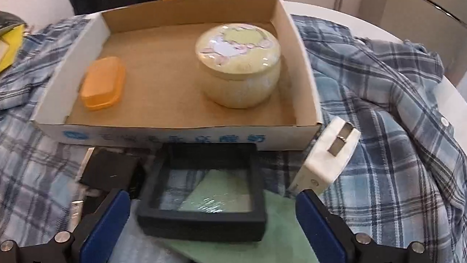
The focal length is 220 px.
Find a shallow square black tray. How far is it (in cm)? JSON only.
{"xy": [247, 226], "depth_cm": 10.1}
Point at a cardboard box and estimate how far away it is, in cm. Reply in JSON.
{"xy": [162, 105], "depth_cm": 20.2}
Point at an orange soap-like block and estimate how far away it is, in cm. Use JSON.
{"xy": [101, 90], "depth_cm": 19.6}
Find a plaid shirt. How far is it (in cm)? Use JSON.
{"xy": [382, 198], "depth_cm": 13.3}
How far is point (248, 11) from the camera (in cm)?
24.6
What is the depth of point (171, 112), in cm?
19.7
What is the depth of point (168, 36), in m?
0.258
